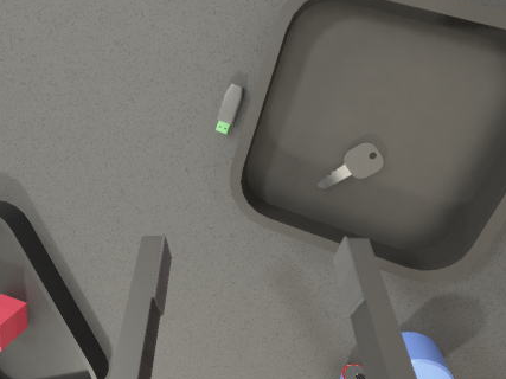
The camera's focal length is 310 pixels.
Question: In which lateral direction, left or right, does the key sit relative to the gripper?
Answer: Right

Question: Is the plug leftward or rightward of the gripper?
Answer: Left

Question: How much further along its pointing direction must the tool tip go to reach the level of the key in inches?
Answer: Roughly 2.4 in

